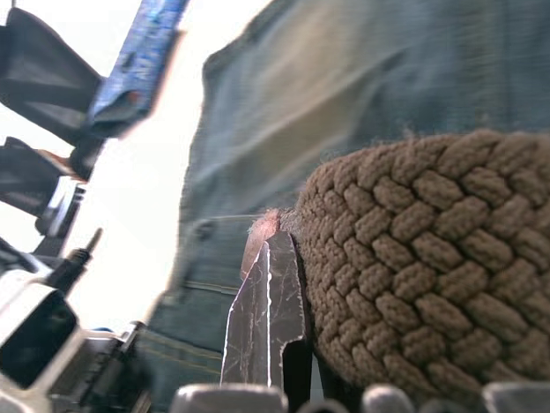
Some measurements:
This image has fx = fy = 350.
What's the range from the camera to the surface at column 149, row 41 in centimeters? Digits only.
57.7

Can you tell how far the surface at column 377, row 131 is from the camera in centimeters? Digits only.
17.6

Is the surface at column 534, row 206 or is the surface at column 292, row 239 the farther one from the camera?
surface at column 292, row 239

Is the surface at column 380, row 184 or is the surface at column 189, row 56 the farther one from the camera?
surface at column 189, row 56

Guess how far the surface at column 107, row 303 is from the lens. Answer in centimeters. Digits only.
38.9

